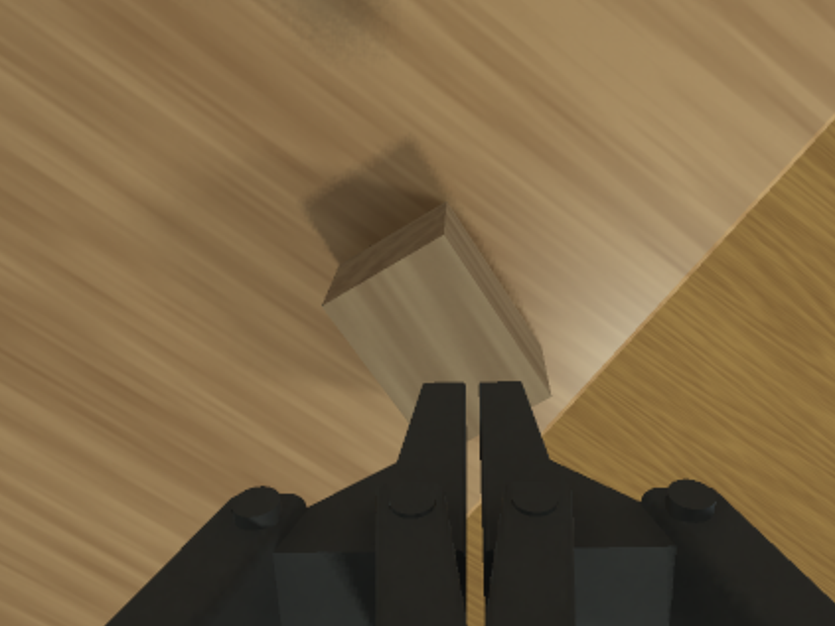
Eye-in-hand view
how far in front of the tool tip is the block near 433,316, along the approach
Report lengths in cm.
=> 4.9 cm
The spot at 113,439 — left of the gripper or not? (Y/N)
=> Y
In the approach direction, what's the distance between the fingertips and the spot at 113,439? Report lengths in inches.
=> 2.8 in
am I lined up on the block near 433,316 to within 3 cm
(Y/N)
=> Y
